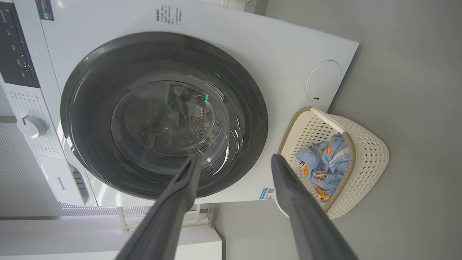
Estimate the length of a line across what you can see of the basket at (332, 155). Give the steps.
Physical size ≈ 24.0 cm
Opposite edges: (293, 117), (368, 191)
Apparent size = √((368 − 293)² + (191 − 117)²) = 105 px
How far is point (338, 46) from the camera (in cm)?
42.7
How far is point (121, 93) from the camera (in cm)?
39.5
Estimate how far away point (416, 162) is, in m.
0.327
